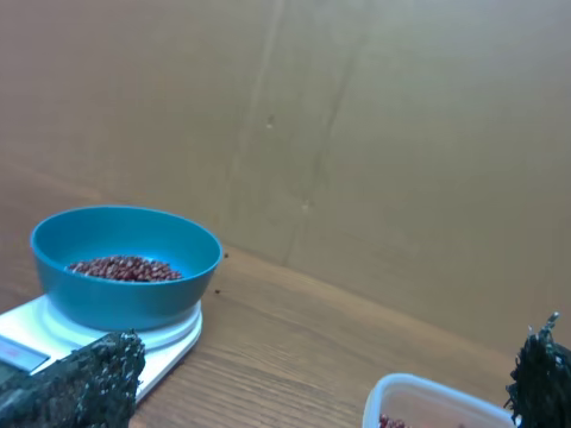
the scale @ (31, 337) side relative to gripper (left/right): left
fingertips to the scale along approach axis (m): 0.18
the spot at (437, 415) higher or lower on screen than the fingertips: lower
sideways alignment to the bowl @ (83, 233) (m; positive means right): -0.27
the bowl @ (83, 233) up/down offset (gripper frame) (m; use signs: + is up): -0.12
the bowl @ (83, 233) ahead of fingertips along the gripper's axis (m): 0.29
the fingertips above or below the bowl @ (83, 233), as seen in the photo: below
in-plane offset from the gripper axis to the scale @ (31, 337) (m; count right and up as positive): [-0.26, -0.16]
